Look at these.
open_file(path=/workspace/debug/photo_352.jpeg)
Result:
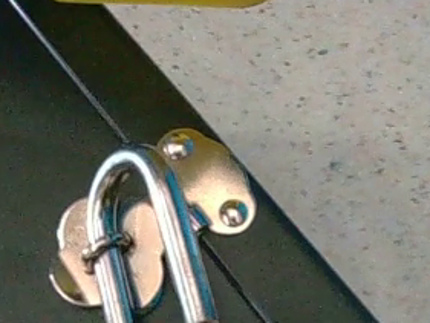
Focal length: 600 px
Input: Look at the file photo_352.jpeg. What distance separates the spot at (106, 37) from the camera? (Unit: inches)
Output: It's roughly 4.7 inches from the lens.
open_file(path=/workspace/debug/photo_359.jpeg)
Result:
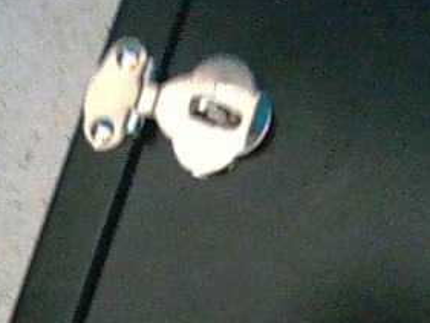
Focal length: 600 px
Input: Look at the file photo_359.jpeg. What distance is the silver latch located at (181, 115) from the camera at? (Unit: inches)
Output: The depth is 4.7 inches.
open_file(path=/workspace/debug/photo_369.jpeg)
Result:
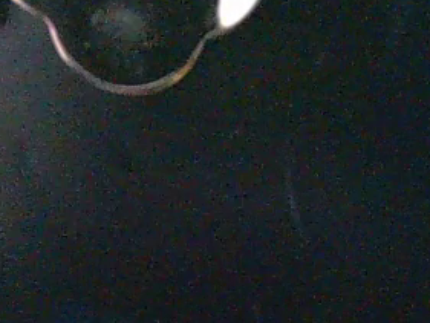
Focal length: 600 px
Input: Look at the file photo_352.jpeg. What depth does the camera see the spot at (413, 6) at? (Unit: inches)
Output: Depth: 13.2 inches.
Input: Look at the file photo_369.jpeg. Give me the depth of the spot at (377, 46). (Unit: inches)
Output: Maybe 2.1 inches.
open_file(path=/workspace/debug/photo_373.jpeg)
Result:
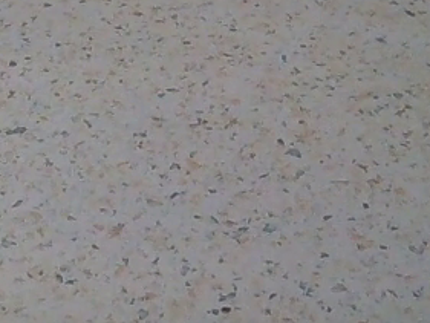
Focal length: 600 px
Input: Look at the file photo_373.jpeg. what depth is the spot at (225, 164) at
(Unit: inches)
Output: About 8.4 inches.
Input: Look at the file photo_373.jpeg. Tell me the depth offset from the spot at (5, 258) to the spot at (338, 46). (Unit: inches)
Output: 3.2 inches, approximately.
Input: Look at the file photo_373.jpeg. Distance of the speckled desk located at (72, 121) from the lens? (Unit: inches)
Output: Approximately 8.8 inches.
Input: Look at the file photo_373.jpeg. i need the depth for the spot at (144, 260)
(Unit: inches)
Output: It's roughly 7.3 inches from the lens.
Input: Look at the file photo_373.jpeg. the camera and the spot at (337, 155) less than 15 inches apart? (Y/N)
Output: Y
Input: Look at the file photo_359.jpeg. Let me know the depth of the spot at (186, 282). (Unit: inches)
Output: I'd say 4.4 inches.
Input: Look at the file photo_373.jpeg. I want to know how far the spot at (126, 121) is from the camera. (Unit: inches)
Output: Approximately 8.9 inches.
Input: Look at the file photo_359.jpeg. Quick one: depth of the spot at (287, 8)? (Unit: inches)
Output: About 4.8 inches from the camera.
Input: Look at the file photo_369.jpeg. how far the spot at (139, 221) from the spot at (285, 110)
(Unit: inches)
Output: 0.7 inches or so.
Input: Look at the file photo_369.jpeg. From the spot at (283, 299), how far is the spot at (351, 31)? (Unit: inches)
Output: Roughly 1.0 inches in a straight line.
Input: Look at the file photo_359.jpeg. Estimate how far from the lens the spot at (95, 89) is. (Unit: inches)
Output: 5.0 inches from the camera.
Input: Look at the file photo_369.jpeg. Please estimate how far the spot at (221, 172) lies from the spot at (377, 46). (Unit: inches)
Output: 0.7 inches or so.
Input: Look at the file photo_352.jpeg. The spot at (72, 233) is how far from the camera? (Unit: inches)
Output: About 4.2 inches.
